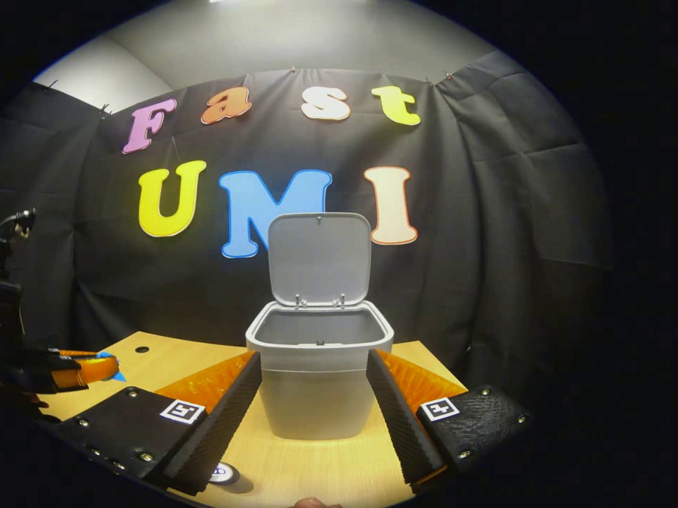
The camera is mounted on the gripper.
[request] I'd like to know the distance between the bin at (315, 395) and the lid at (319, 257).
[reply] About 27.5 cm apart.
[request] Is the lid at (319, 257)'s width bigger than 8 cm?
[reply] yes
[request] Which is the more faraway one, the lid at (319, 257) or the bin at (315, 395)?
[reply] Probably the lid.
